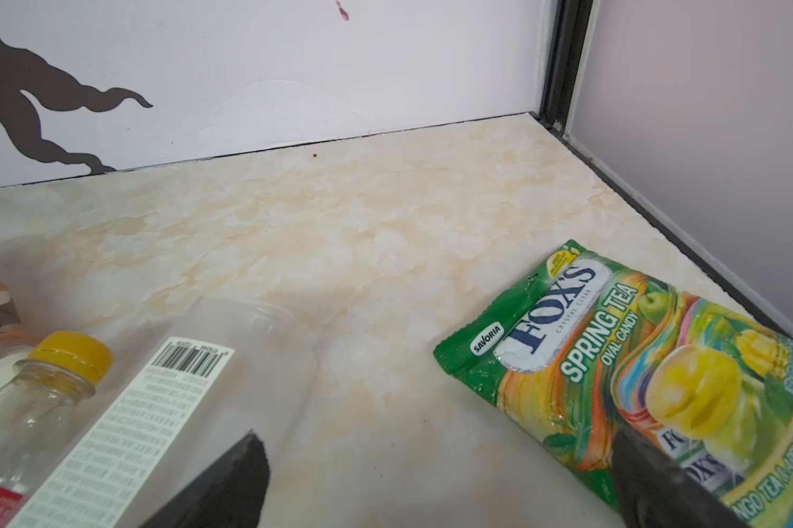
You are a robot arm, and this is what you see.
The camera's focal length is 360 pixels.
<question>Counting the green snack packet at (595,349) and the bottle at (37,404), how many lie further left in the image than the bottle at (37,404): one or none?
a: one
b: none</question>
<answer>b</answer>
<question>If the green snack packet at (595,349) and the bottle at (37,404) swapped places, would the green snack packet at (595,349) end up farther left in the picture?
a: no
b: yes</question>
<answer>b</answer>
